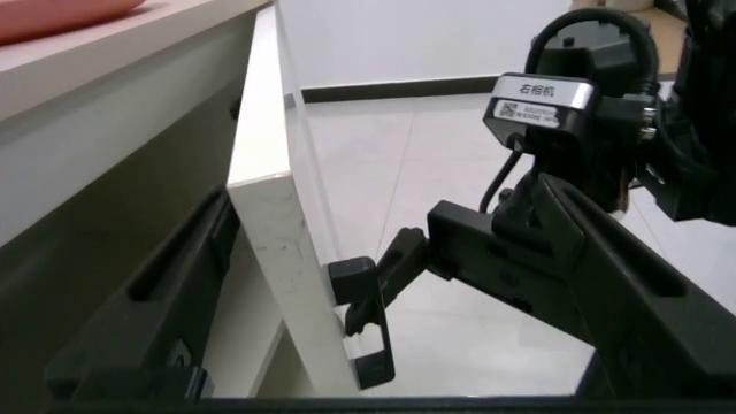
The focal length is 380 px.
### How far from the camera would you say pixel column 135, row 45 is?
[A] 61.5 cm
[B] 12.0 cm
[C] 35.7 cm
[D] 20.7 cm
D

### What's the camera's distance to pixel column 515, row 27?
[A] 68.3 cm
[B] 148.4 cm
B

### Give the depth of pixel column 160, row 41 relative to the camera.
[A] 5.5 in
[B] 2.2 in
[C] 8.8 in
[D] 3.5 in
C

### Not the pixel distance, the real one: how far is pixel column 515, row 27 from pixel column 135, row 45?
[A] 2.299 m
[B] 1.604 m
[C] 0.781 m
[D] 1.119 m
B

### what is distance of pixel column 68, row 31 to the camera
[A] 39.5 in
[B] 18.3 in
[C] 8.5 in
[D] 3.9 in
C

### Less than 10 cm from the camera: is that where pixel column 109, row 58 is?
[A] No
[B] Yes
A

